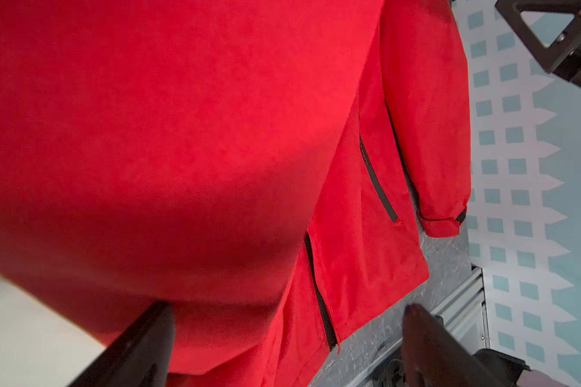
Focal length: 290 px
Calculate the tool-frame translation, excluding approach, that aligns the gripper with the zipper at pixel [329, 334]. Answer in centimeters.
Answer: Right by 5.4 cm; down by 25.5 cm
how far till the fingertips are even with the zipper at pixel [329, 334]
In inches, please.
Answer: 6.4 in
